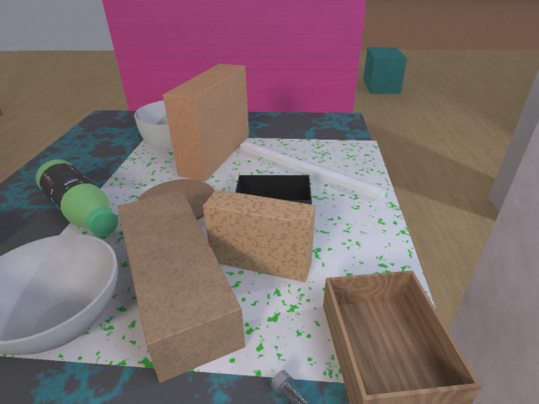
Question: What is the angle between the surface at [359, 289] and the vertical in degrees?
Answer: approx. 0°

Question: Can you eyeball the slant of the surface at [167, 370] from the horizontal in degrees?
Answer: approx. 90°

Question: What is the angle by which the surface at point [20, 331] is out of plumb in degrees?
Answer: approx. 49°

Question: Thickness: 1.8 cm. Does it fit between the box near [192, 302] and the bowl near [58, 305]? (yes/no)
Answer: no

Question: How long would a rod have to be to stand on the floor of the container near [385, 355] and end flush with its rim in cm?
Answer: approx. 3.4 cm

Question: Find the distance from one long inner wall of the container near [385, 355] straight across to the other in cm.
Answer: approx. 7.2 cm

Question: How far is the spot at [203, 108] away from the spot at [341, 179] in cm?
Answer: approx. 20.9 cm

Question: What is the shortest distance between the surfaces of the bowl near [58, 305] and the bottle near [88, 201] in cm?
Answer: approx. 4.5 cm

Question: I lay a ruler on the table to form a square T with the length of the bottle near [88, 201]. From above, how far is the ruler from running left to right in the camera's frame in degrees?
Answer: approx. 44°

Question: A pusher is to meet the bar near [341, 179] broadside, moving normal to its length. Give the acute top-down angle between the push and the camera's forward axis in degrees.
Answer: approx. 39°

